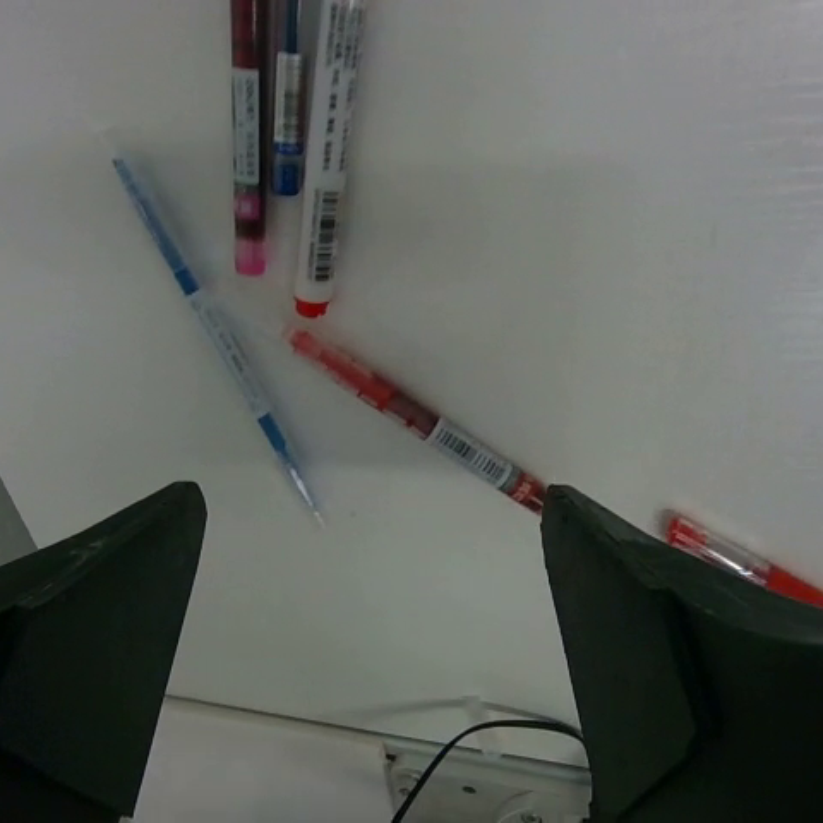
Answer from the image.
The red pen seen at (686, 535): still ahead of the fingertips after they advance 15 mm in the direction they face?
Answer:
yes
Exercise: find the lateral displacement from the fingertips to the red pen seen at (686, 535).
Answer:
right by 101 mm
